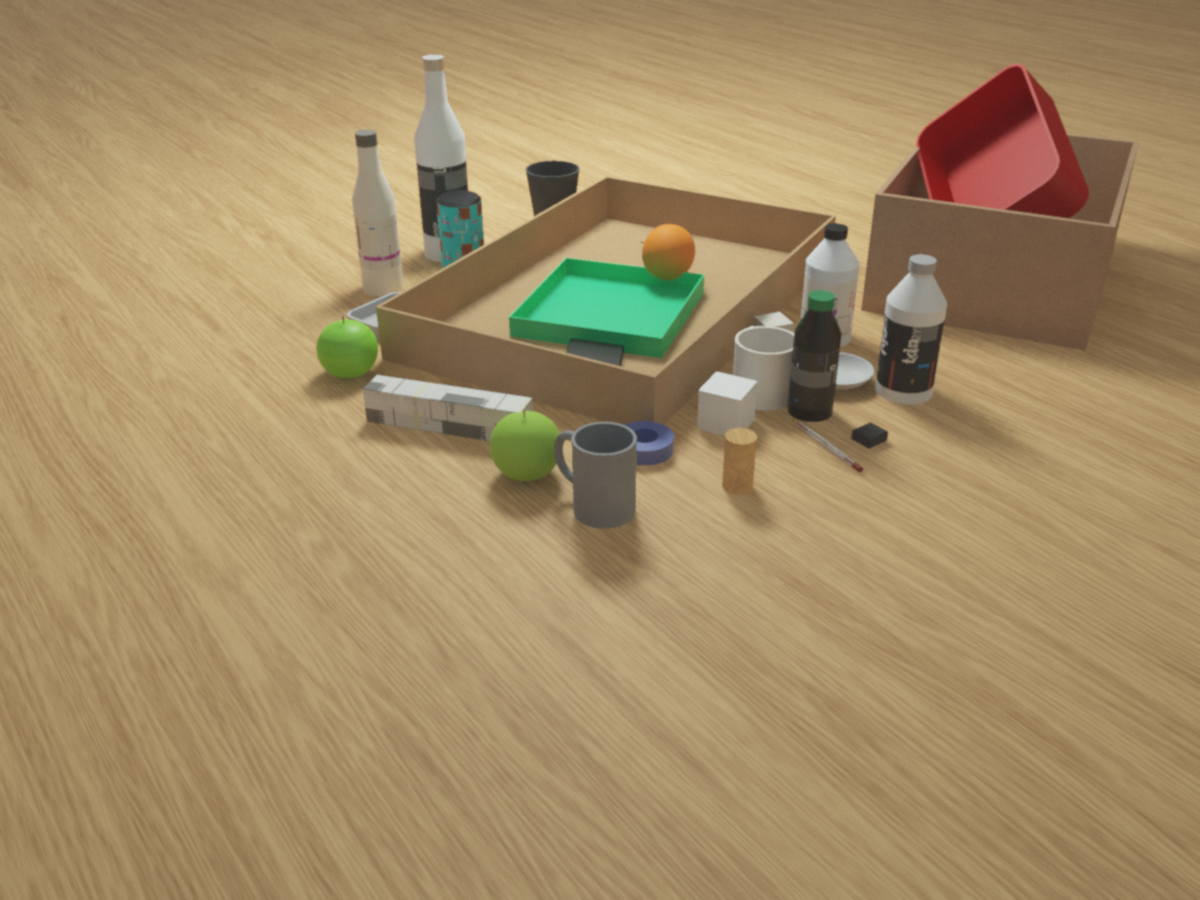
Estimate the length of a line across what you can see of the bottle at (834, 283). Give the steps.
Physical span ≈ 6.8 cm
Endpoints: (804, 280), (856, 286)
Span in pixels = √((856 - 804)² + (286 - 280)²) = 52 px
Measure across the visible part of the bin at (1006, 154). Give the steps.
Physical span ≈ 20.1 cm
Endpoints: (927, 186), (1065, 131)
Span in pixels = √((1065 - 927)² + (186 - 131)²) = 149 px
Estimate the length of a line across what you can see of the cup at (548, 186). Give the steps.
Physical span ≈ 7.9 cm
Endpoints: (529, 190), (577, 181)
Span in pixels = √((577 - 529)² + (190 - 181)²) = 49 px
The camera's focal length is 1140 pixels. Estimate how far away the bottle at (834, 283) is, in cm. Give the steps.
Distance = focal length · physical span / span in pixels = 1140 · 6.8 / 52 = 149.1 cm
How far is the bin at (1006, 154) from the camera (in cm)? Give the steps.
Distance = focal length · physical span / span in pixels = 1140 · 20.1 / 149 = 153.8 cm
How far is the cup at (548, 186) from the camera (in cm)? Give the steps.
Distance = focal length · physical span / span in pixels = 1140 · 7.9 / 49 = 183.8 cm
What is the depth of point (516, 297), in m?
1.656
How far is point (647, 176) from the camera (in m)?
2.135
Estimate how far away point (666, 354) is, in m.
1.496
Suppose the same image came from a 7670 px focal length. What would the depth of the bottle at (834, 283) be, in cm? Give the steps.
Distance = focal length · physical span / span in pixels = 7670 · 6.8 / 52 = 1003.0 cm
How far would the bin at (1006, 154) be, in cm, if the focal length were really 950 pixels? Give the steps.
Distance = focal length · physical span / span in pixels = 950 · 20.1 / 149 = 128.2 cm
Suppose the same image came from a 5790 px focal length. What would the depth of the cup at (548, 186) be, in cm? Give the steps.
Distance = focal length · physical span / span in pixels = 5790 · 7.9 / 49 = 933.5 cm
